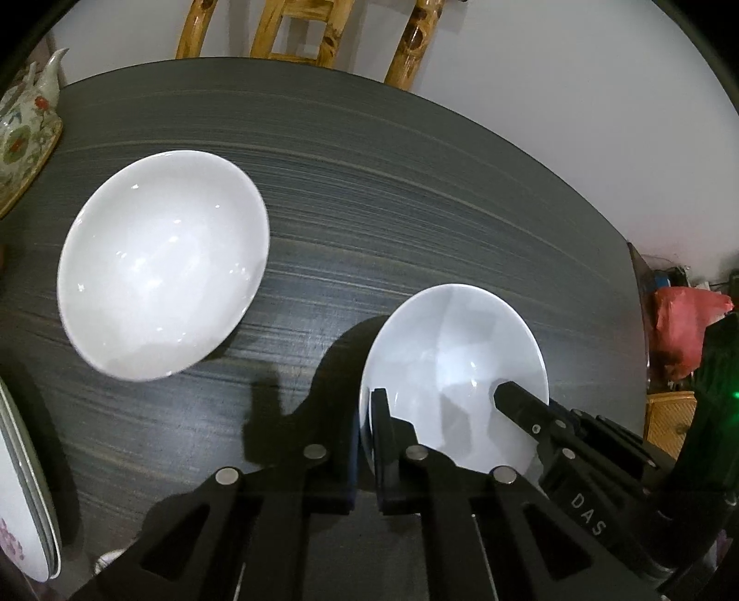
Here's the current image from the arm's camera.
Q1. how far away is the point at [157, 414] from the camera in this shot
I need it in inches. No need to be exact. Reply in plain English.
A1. Approximately 5 in.

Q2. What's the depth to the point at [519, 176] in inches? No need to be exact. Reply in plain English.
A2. Maybe 11 in.

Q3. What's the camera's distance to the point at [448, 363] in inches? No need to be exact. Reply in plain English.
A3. The point at [448, 363] sits about 7 in away.

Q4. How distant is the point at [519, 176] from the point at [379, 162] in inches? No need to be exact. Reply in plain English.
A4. Close to 8 in.

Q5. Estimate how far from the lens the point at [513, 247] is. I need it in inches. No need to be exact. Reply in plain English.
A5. It's about 10 in away.

